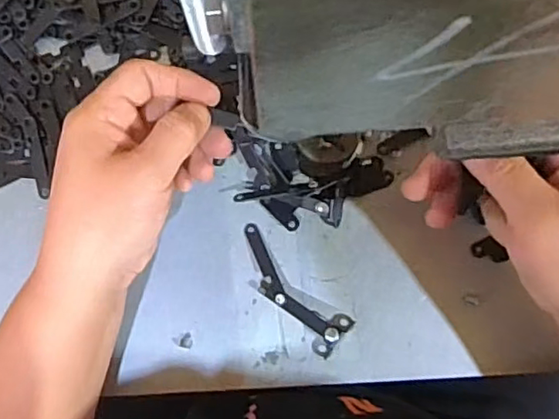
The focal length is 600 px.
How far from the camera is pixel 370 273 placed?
373mm

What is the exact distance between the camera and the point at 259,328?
1.213 ft

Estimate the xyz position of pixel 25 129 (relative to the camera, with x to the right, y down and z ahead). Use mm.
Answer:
(-158, -50, 369)

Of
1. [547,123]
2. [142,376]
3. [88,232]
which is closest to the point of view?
[547,123]

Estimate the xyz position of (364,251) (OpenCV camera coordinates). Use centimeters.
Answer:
(5.2, 2.6, 37.3)

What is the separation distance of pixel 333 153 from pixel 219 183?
72 millimetres

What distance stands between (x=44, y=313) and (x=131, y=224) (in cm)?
6.1

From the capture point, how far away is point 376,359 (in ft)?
1.22

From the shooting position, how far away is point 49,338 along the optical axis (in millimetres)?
281

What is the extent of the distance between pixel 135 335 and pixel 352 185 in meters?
0.16

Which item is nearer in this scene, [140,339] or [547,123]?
[547,123]

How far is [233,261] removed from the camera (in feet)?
1.22

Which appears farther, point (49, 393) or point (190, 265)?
point (190, 265)

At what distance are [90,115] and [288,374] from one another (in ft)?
0.64

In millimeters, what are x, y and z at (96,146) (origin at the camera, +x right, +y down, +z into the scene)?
(-86, -30, 280)

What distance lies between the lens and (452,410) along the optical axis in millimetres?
544

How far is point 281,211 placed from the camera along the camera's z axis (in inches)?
14.54

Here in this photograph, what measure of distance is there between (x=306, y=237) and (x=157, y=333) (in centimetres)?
11.0

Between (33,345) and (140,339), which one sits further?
(140,339)

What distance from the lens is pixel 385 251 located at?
0.37 meters

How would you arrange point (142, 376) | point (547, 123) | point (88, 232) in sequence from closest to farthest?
point (547, 123), point (88, 232), point (142, 376)

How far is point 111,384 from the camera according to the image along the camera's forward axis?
364mm

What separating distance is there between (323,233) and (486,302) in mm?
106
